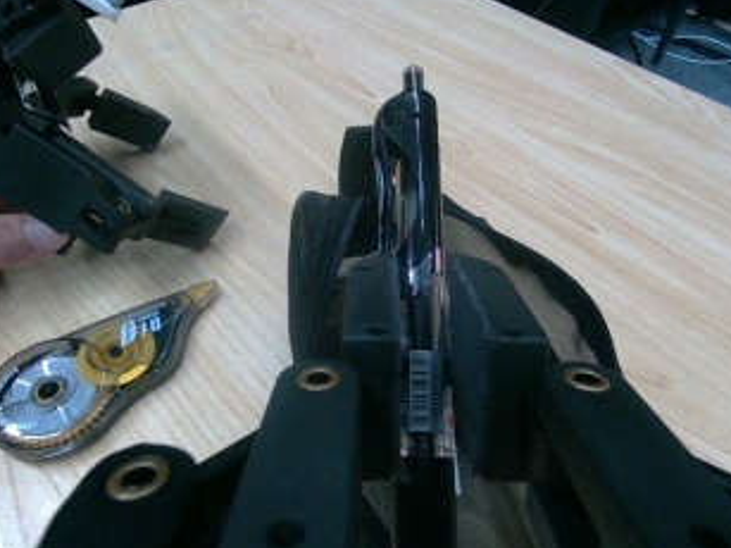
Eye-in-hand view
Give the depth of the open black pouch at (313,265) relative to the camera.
Approximately 175 millimetres.
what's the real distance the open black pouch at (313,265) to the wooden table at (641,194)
Close to 235 millimetres.
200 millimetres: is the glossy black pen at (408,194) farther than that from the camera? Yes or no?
no
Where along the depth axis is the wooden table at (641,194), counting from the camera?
Close to 312 millimetres.
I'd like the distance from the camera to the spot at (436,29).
It's about 436 millimetres away.
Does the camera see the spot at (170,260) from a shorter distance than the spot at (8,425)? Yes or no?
no
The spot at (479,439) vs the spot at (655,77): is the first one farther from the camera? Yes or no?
no
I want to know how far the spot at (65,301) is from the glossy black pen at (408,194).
Roughly 204 millimetres.
